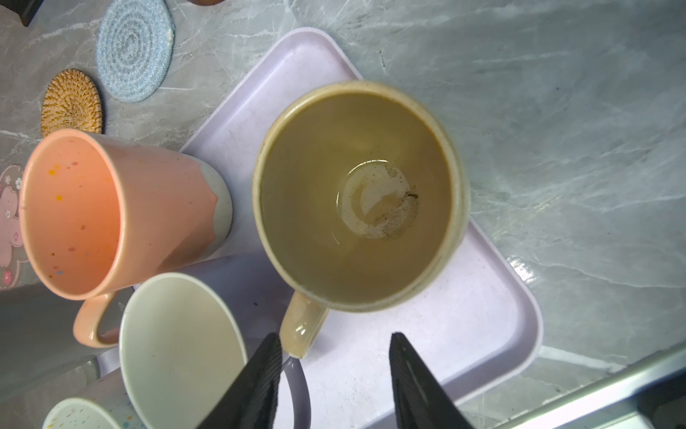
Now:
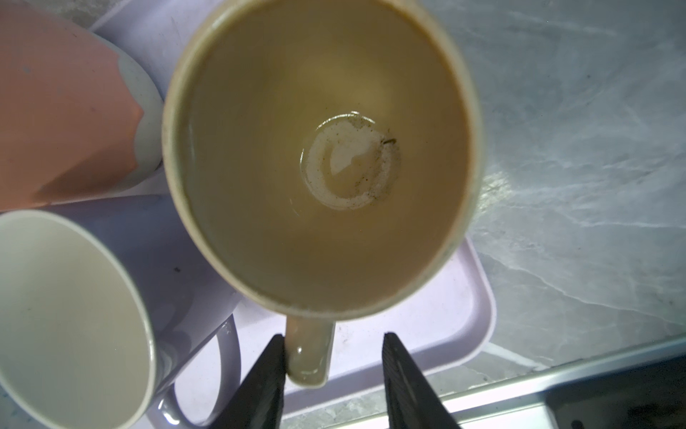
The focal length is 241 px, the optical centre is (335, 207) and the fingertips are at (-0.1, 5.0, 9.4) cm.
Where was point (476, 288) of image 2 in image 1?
[515, 291]
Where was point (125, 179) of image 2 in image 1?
[207, 248]
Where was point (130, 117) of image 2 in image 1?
[210, 203]
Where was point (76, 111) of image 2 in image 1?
[181, 205]
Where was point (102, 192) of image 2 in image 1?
[195, 259]
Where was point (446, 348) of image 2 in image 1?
[502, 358]
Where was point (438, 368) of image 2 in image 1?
[496, 380]
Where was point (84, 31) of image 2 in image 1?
[176, 153]
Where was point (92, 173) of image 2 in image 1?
[189, 246]
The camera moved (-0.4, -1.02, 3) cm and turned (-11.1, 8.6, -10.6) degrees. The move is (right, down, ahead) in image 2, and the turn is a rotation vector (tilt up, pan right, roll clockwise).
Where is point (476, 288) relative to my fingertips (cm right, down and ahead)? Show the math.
Match in image 1: (515, 291)
Lens distortion: small, but non-square pixels can throw off triangulation
Depth by eye ≈ 14.5 cm
Right of the camera ≈ 8.5 cm
Down from the camera ≈ 4.5 cm
From the fingertips = (right, down, depth) - fingertips = (8.5, 4.5, 14.5) - (-0.1, 5.0, 9.4) = (8.6, -0.5, 5.1) cm
Is that point where the fingertips would close? no
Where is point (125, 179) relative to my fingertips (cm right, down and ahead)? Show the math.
Match in image 1: (207, 248)
Lens distortion: small
Corrected for the turn = (207, 248) rotated by (11.1, -8.6, 10.6) degrees = (155, 173)
Parallax in x = 155 - 125 = 30 px
Pixels from centre = 155 - 335 = -180 px
Depth = (focal length × move right - pixels from centre × move ahead) / parallax = (241 × (-0.4) - (-180) × 3) / 30 = (-96.4 - (-540)) / 30 = 443.6 / 30 = 14.8 cm
Right of the camera = (x - centre x) × depth / focal length = (125 - 335) × 14.8 / 241 = -12.9 cm
Down from the camera = (y - centre y) × depth / focal length = (179 - 207) × 14.8 / 241 = -1.7 cm
From the fingertips = (right, down, depth) - fingertips = (-12.9, -1.7, 14.8) - (-0.1, 5.0, 9.4) = (-12.8, -6.7, 5.4) cm
Is that point where the fingertips would close? no
